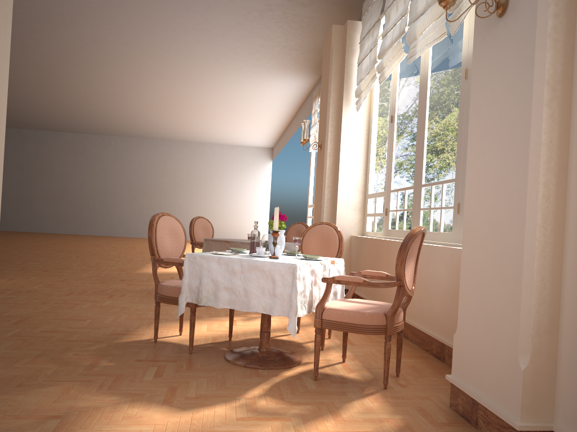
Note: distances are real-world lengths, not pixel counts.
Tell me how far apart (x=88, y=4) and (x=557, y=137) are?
7.41m

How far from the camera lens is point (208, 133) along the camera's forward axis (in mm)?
18068

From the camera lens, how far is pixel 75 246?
12848 millimetres

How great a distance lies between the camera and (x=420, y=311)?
12.8 ft

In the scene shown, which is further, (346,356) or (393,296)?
(393,296)

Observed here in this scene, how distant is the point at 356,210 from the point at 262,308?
11.5 ft

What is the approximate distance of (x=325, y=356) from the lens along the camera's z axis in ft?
11.3

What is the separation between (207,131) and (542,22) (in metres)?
16.3

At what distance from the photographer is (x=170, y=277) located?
7.43 m

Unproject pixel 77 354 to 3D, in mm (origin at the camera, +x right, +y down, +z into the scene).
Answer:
(-1332, 835, 3153)

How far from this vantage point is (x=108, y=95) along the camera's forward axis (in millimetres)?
13103

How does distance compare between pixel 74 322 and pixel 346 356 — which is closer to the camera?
pixel 346 356

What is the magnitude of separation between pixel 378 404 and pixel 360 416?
0.21 m

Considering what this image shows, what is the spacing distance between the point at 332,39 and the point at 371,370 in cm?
453

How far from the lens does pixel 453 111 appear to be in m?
3.88

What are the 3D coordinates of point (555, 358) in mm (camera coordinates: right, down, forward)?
(1070, 548, 2000)

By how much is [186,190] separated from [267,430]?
18.7 meters

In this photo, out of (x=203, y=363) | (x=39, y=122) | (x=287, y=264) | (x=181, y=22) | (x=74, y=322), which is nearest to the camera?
(x=287, y=264)

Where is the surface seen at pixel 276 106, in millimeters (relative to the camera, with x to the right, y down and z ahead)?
(-305, -3074, 13214)

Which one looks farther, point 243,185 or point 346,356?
point 243,185

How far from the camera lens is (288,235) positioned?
6575 mm

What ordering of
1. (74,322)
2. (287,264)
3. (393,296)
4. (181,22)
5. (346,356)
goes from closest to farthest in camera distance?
1. (287,264)
2. (346,356)
3. (74,322)
4. (393,296)
5. (181,22)

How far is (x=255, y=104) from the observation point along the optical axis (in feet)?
43.2
